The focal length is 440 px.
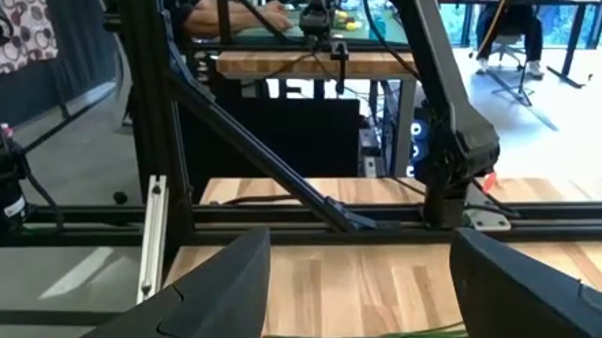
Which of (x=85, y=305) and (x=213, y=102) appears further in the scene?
(x=85, y=305)

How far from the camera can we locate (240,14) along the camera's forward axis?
1.665m

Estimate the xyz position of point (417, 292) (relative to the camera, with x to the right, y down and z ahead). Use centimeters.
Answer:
(13.6, 14.4, 50.8)

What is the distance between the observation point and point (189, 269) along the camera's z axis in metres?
0.554

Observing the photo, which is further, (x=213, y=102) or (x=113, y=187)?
(x=113, y=187)

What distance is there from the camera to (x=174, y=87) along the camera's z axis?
50.0 cm

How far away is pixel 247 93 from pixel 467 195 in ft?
3.599

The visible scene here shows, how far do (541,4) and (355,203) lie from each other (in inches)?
146.77

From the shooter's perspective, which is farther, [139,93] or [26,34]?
[26,34]

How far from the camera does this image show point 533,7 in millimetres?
3604

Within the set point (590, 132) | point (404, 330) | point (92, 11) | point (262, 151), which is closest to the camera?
point (404, 330)

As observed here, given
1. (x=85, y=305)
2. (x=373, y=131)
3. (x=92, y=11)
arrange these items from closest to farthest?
1. (x=85, y=305)
2. (x=373, y=131)
3. (x=92, y=11)

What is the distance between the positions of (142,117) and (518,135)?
2.938 meters

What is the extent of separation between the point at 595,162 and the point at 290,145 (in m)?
2.103

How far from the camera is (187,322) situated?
63 mm

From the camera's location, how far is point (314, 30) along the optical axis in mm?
1490

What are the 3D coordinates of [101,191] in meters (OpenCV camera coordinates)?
(-1.033, 0.117, 2.372)

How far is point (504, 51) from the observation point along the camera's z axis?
3878 millimetres

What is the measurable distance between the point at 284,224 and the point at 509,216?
0.315 metres

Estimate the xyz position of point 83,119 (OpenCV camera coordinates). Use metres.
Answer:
(-1.585, -0.365, 3.349)

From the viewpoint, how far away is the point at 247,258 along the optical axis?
87 millimetres

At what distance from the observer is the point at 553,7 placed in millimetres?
3808

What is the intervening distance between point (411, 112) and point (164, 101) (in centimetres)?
125.3
